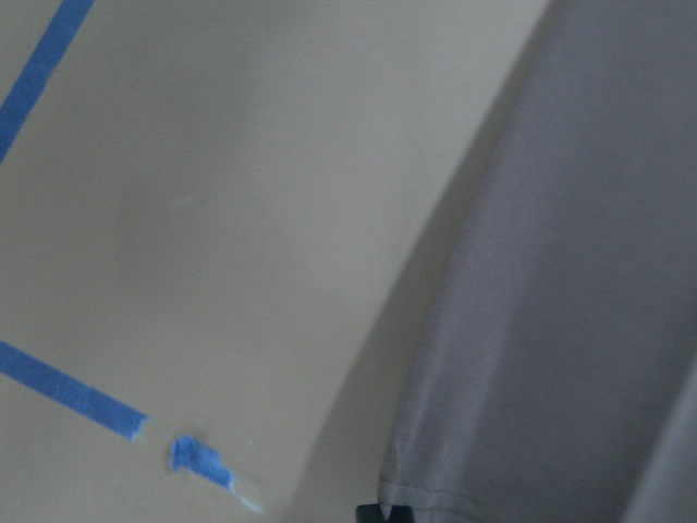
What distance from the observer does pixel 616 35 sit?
0.619 ft

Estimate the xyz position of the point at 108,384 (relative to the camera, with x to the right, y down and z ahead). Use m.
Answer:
(-0.086, 0.043, 0.181)

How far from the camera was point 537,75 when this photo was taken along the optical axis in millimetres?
188

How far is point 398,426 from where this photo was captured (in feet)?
0.590

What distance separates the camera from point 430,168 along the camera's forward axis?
0.186 metres

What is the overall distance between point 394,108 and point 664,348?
0.439 ft

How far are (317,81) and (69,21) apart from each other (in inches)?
3.66

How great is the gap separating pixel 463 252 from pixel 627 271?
62 millimetres

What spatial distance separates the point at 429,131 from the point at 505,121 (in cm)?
2.9

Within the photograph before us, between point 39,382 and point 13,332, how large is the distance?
0.020 metres

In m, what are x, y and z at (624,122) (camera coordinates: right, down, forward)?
(0.103, -0.053, 0.189)

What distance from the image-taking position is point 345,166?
18.5 cm

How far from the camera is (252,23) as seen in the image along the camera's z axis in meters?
0.185

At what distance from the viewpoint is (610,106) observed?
0.189m

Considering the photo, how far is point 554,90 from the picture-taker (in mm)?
188

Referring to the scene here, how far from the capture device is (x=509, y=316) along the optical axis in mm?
186

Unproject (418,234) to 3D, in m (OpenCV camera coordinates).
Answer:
(0.026, -0.011, 0.186)

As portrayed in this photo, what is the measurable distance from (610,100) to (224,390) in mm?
178
